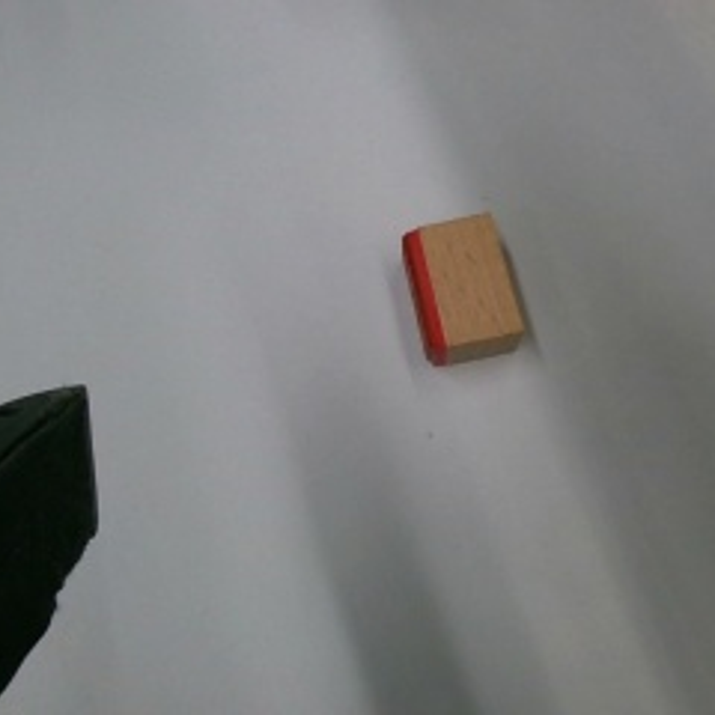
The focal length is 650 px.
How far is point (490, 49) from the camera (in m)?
0.210
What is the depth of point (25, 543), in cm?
7.1
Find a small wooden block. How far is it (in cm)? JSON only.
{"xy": [466, 290], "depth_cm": 16.8}
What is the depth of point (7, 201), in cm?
20.6
